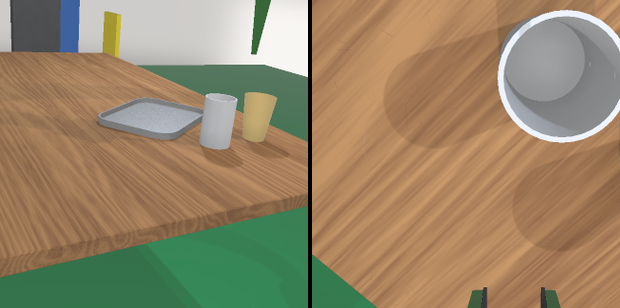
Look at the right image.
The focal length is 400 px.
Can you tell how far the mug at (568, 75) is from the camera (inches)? 11.9in
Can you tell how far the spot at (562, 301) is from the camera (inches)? 14.6in
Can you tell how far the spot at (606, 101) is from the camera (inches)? 8.7in
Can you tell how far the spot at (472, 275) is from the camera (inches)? 14.6in
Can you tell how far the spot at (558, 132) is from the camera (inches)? 8.7in
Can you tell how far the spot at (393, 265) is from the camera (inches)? 14.7in
